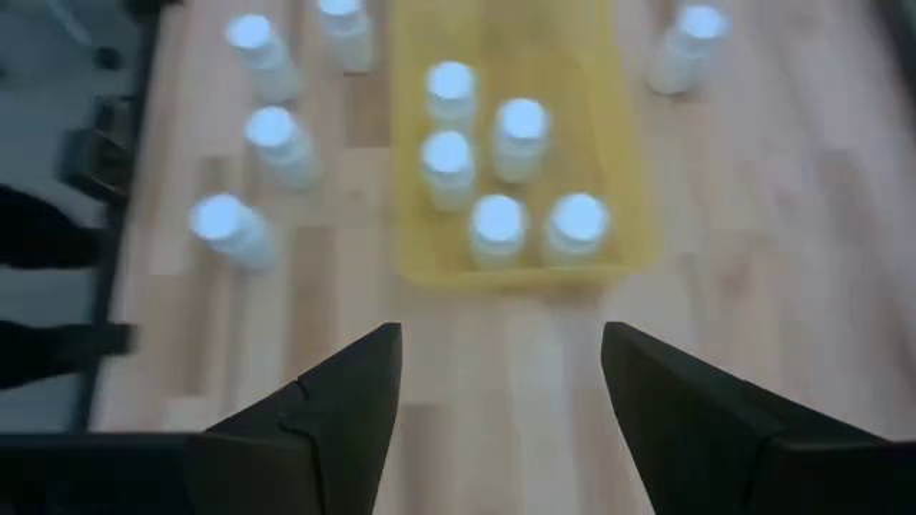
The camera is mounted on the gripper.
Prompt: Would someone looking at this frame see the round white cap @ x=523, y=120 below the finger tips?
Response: No.

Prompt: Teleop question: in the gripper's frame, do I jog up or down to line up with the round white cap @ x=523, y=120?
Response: Up.

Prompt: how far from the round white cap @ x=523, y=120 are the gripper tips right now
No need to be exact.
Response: ~27 centimeters.

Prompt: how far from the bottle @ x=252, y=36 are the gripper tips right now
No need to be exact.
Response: ~38 centimeters.

